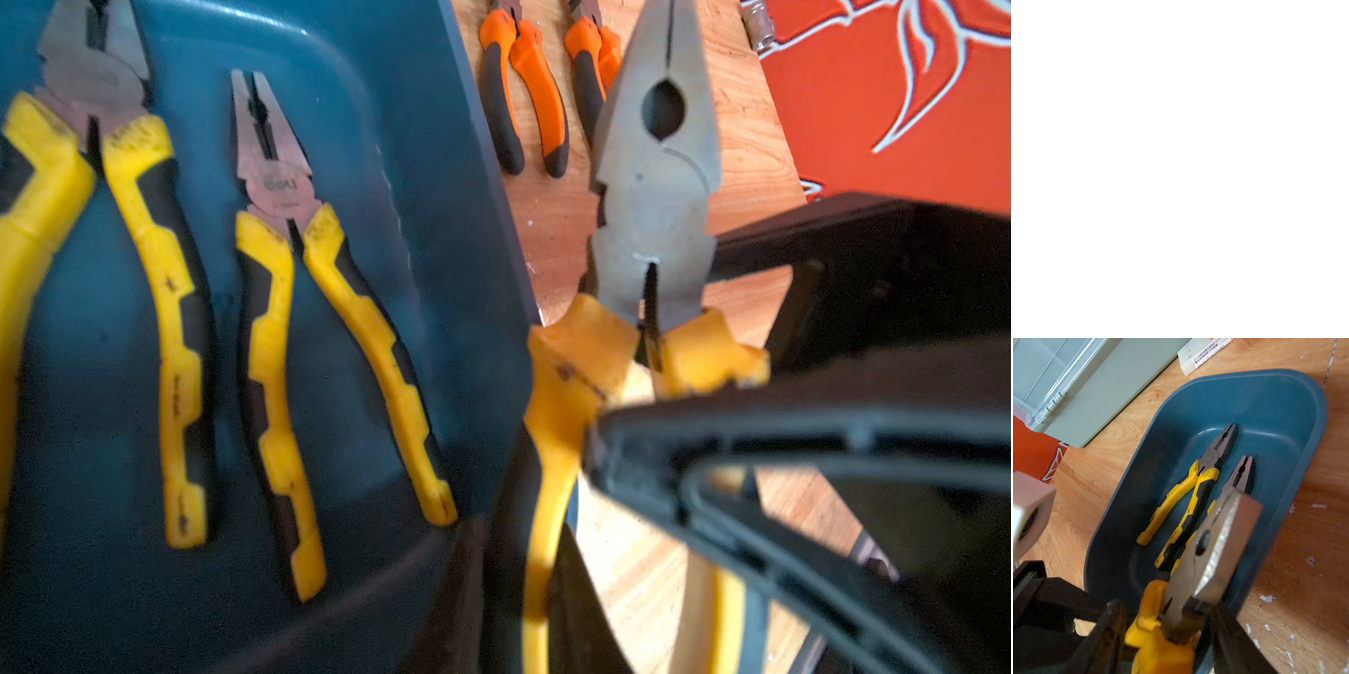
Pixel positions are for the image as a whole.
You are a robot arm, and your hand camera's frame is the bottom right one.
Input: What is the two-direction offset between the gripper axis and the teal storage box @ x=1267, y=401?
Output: You'd go 3.6 inches right and 3.5 inches up.
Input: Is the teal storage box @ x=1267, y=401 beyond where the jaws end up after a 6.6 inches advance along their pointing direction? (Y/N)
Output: N.
